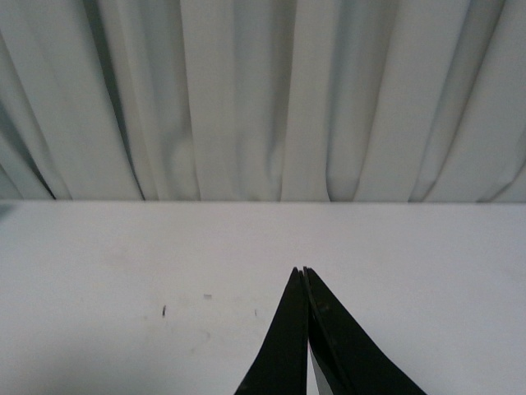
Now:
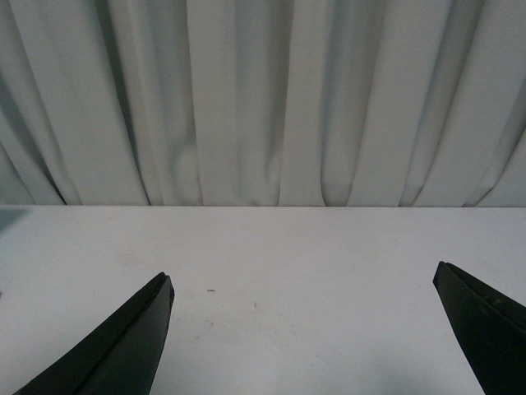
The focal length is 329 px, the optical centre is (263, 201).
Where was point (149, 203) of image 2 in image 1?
[143, 198]
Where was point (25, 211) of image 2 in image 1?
[12, 206]
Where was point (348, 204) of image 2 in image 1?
[354, 199]
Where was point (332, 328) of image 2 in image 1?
hidden
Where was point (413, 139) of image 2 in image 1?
[428, 131]
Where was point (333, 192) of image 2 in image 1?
[339, 186]
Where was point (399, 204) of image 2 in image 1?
[409, 199]
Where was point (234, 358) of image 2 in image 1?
[232, 374]
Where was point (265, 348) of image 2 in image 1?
hidden
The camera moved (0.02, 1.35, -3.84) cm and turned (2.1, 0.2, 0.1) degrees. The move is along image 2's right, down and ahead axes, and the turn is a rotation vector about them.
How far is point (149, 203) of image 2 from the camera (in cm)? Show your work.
Match in image 1: (143, 198)
Lens distortion: small
Corrected for the turn = (143, 198) rotated by (-2.1, -0.2, -0.1) degrees = (142, 210)
Disparity in x = 142 - 149 = -7 px, too small to triangulate
Estimated depth ≈ 63.9 cm
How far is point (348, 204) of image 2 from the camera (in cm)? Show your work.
Match in image 1: (354, 199)
Lens distortion: small
Corrected for the turn = (354, 199) rotated by (-2.1, -0.2, -0.1) degrees = (353, 211)
Disparity in y = 211 - 204 = 7 px, too small to triangulate
Estimated depth ≈ 62.0 cm
